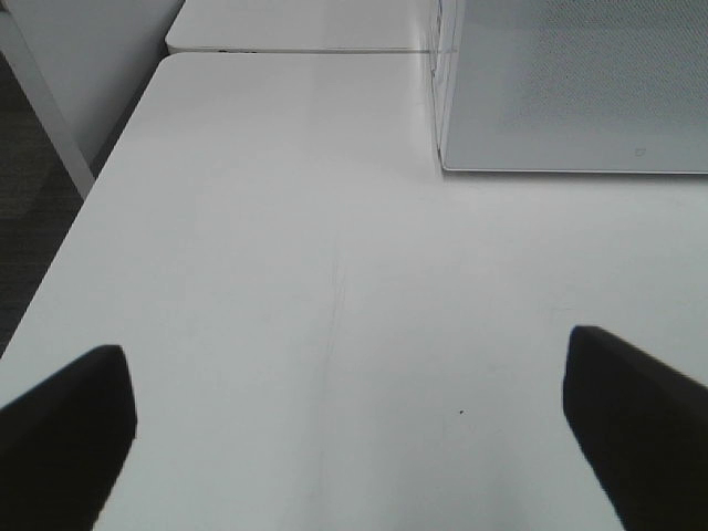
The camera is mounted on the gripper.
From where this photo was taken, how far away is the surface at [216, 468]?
36.3 cm.
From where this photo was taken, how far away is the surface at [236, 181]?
55.6 cm.
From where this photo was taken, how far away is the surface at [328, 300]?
45.1 cm.
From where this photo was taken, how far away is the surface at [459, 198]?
52.8 cm.
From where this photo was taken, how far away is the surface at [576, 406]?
11.7 cm.
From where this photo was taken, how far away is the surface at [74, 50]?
57.5 cm.
